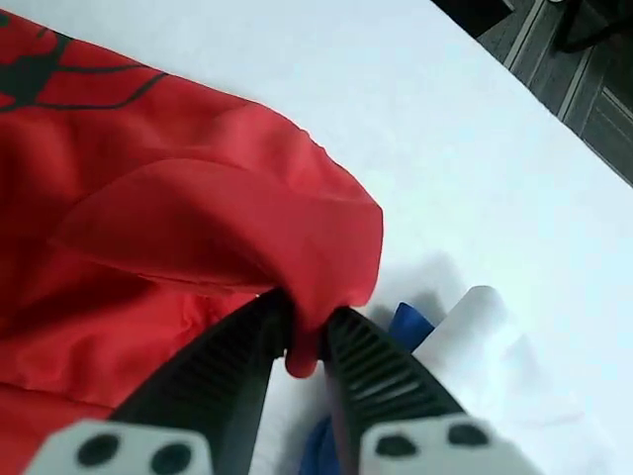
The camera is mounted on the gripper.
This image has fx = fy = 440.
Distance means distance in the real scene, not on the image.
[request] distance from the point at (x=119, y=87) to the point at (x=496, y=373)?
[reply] ~22.4 cm
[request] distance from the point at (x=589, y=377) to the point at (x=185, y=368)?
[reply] ~30.1 cm
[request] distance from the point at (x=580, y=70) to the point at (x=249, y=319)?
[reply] ~161.3 cm
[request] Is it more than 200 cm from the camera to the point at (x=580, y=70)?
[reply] no
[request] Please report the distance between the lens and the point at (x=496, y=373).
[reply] ~21.8 cm
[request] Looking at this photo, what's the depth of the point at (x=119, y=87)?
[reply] ~20.6 cm
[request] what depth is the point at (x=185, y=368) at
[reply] ~9.8 cm
